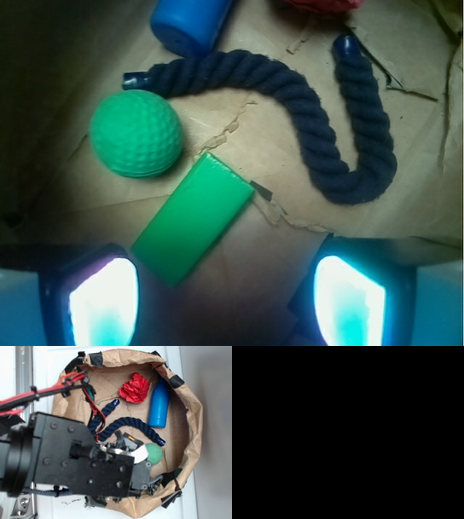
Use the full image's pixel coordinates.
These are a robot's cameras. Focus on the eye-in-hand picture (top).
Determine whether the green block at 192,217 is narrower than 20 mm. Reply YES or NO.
NO
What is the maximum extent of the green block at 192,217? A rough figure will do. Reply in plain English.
At its longest, the green block at 192,217 measures roughly 62 mm.
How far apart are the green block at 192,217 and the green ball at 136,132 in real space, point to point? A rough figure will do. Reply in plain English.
In the real scene, the green block at 192,217 and the green ball at 136,132 are separated by 45 mm, point to point.
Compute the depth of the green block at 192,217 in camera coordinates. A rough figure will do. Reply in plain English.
The green block at 192,217 has a depth from the camera of 111 mm.
